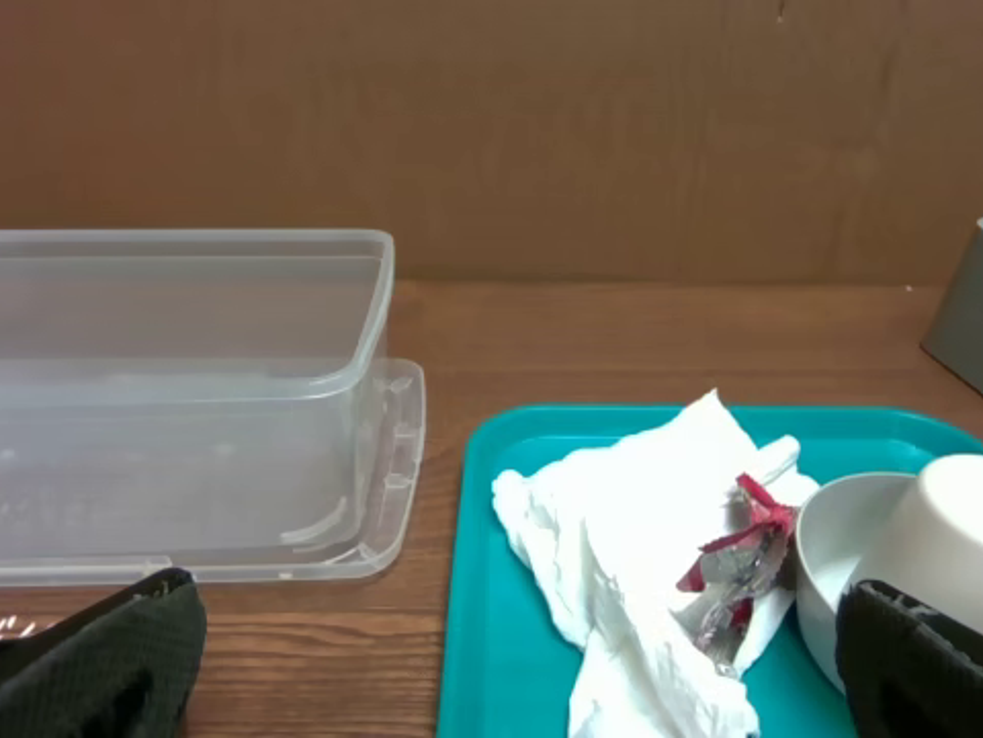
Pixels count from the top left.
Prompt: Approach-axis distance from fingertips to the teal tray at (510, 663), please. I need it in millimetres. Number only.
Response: 118

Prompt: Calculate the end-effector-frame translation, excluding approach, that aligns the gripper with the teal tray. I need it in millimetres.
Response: 6 to the left / 151 down

